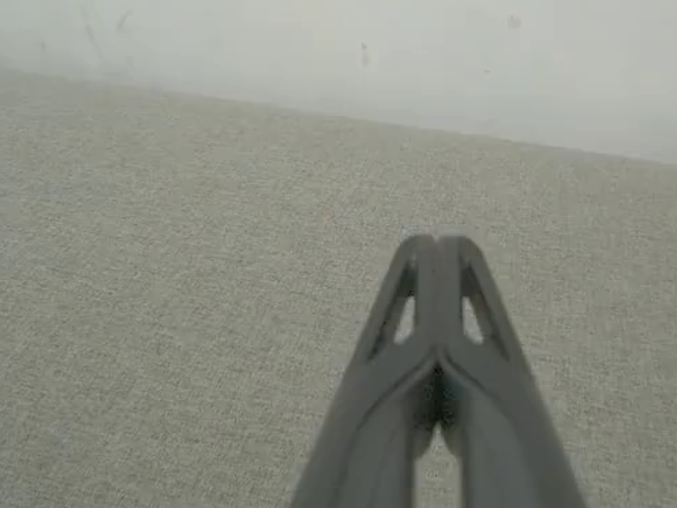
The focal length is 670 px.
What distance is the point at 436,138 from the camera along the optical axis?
441 millimetres

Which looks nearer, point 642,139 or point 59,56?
point 642,139

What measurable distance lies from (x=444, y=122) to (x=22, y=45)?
42.4 cm

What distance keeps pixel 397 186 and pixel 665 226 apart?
6.14 inches

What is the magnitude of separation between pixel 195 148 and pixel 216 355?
17.4cm

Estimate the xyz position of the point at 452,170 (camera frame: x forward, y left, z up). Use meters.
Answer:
(0.408, -0.070, 0.051)

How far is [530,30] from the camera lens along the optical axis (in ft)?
1.691

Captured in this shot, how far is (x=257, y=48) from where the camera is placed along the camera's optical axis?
0.607m

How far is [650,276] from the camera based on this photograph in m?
0.330

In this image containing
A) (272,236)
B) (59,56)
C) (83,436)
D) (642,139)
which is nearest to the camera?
(83,436)

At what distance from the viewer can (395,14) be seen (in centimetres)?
54.4

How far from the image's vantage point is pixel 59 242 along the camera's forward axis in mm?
352

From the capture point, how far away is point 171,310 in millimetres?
313

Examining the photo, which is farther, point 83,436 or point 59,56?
point 59,56

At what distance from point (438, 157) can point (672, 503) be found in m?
0.241

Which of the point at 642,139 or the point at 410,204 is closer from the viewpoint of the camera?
the point at 410,204

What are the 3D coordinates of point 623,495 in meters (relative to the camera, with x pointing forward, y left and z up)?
(0.243, -0.103, -0.088)

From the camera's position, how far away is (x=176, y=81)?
2.165ft

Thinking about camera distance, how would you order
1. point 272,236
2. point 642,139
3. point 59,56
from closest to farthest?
point 272,236 → point 642,139 → point 59,56

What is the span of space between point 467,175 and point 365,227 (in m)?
0.085

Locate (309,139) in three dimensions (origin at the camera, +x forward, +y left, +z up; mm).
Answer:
(433, 19, 73)

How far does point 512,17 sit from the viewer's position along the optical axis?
514mm

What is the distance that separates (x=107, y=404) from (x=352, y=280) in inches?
4.46
